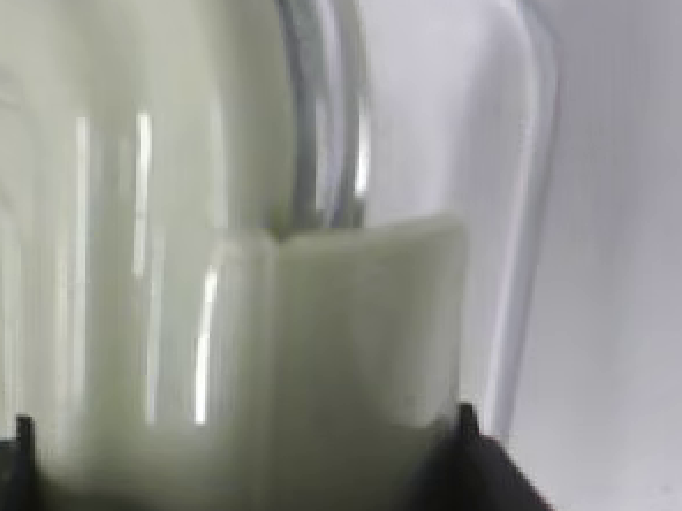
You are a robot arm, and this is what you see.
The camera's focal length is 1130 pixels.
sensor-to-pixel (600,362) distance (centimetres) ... 27.4
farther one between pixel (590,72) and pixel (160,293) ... pixel (590,72)
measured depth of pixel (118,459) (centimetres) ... 10.0
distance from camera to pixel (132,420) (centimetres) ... 9.9
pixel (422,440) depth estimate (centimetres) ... 10.6
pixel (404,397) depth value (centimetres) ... 10.5
